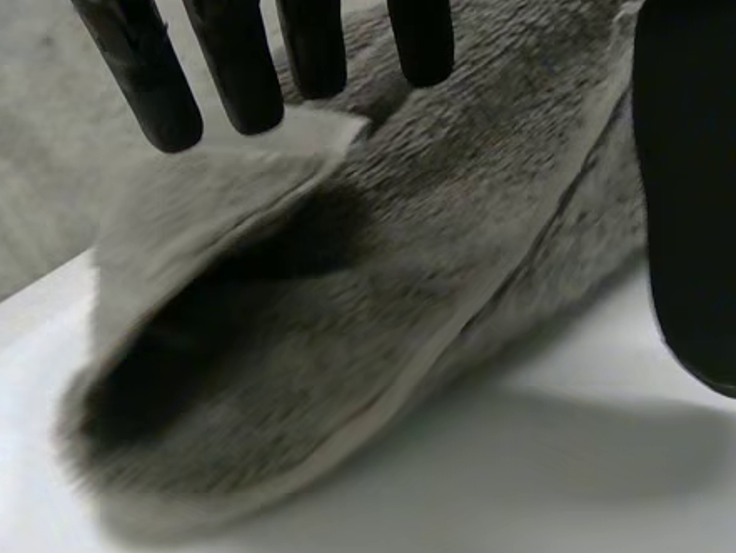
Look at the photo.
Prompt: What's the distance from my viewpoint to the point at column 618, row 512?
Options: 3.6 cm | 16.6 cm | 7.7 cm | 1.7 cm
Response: 16.6 cm

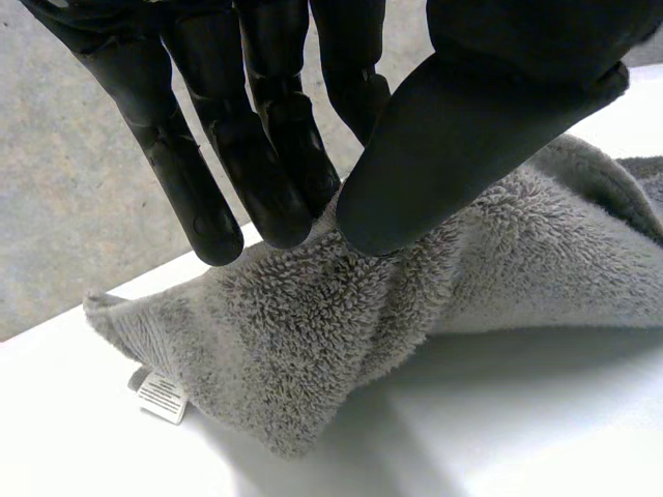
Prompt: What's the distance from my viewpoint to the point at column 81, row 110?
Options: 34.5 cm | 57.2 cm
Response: 57.2 cm

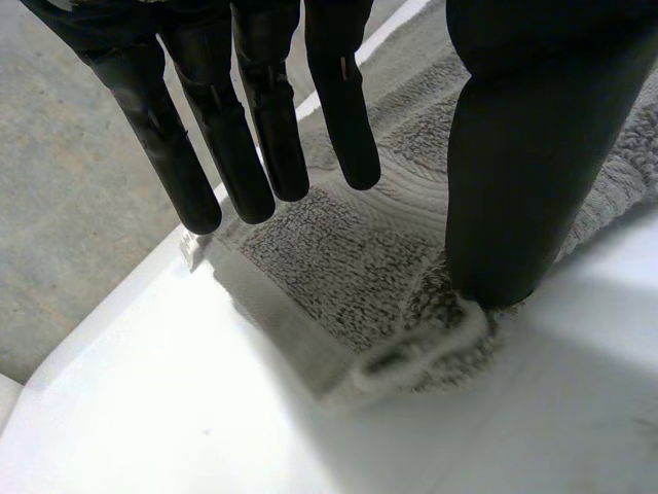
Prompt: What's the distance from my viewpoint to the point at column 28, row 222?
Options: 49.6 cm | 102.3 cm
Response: 49.6 cm

